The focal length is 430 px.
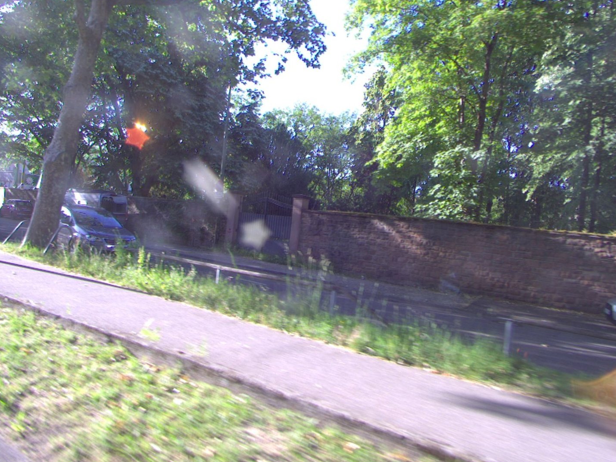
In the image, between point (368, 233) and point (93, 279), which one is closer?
point (93, 279)

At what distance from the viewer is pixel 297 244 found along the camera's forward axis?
19.9 metres

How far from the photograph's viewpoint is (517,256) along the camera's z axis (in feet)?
49.0

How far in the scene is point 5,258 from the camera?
946 centimetres

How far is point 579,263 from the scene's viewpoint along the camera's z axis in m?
14.1

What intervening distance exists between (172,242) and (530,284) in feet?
62.4

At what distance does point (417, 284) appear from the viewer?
16.5 meters

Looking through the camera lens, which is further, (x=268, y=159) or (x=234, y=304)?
(x=268, y=159)

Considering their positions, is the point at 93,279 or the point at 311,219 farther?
the point at 311,219

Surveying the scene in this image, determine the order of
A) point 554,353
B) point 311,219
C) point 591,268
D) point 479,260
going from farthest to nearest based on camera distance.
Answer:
point 311,219
point 479,260
point 591,268
point 554,353

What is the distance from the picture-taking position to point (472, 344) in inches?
302

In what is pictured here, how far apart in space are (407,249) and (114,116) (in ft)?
95.6

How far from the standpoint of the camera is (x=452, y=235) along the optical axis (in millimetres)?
16006

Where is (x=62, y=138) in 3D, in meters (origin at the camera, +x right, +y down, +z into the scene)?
(-6.23, -2.27, 10.83)

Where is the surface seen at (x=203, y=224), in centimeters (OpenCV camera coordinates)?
(-588, -34, 2386)

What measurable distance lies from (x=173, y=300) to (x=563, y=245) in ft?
42.7

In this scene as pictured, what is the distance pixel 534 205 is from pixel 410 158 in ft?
73.0

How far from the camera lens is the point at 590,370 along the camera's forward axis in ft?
21.9

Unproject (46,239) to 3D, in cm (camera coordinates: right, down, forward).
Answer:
(-665, 22, 1082)

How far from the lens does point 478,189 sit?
52.7ft

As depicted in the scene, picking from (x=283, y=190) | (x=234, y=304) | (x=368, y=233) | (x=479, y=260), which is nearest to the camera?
(x=234, y=304)

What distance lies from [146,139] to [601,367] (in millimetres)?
32665

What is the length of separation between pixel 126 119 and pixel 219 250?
17.0m
